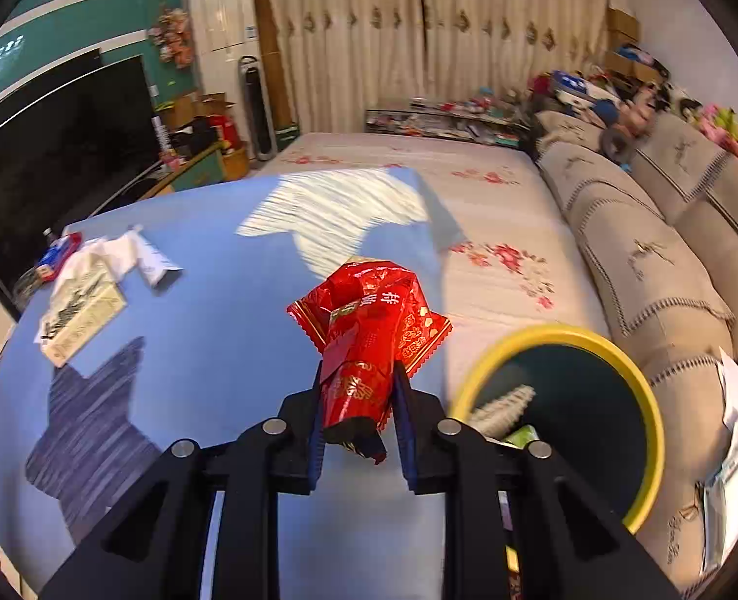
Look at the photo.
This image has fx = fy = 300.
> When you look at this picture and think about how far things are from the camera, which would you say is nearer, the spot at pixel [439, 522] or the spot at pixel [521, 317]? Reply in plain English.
The nearer one is the spot at pixel [439, 522].
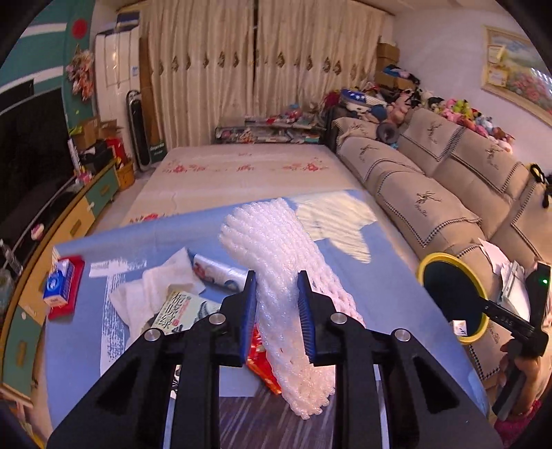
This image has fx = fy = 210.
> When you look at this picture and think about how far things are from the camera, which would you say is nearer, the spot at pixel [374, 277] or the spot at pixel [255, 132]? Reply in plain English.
The nearer one is the spot at pixel [374, 277].
